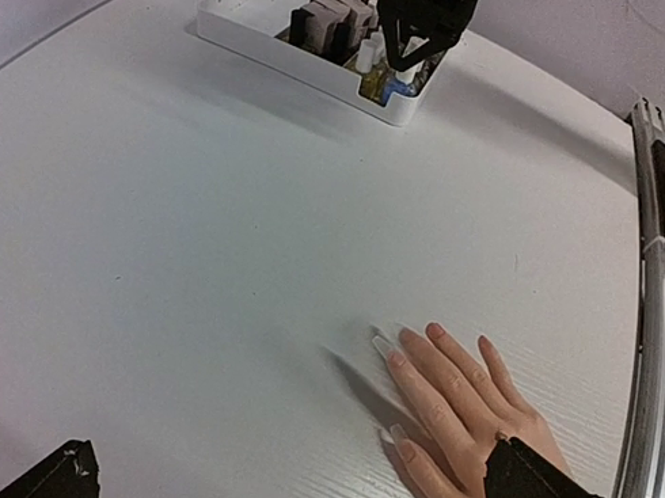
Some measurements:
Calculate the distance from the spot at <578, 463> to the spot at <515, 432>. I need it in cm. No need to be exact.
It comes to 10 cm.
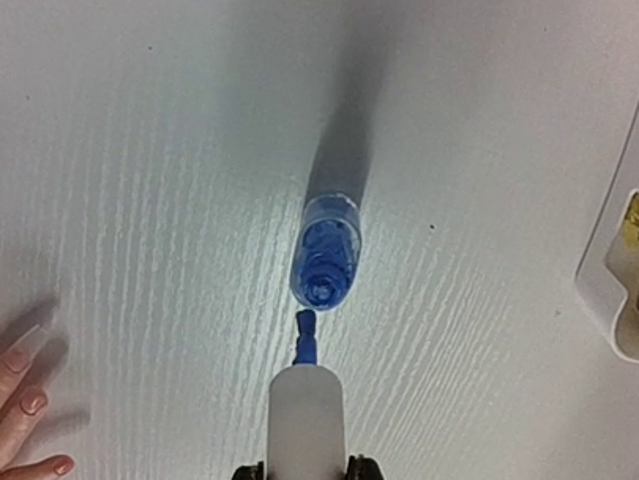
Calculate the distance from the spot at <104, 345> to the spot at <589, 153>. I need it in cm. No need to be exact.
It comes to 21 cm.
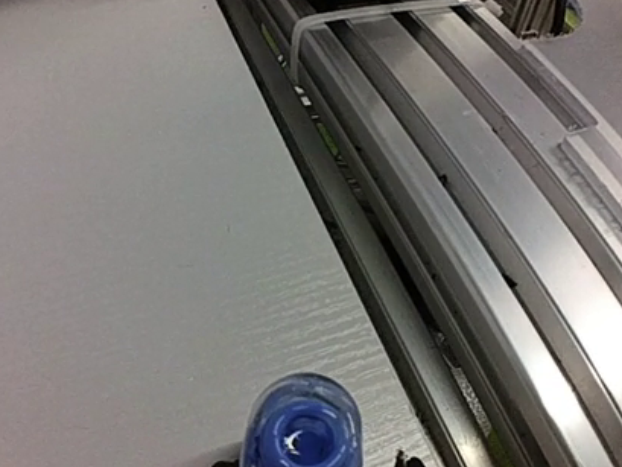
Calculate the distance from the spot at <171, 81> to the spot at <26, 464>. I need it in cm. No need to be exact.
It comes to 14 cm.
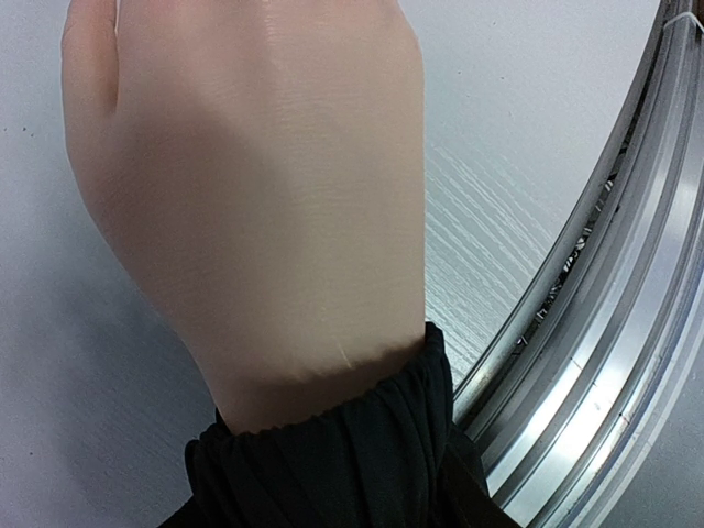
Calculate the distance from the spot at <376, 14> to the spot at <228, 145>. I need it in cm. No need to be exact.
It comes to 4 cm.
